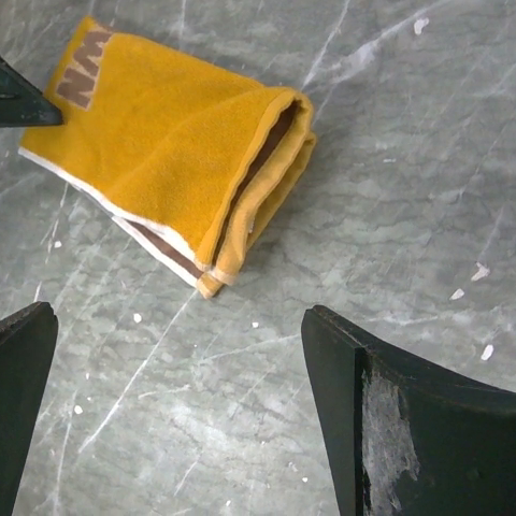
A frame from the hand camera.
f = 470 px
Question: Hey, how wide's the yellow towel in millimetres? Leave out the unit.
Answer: 134

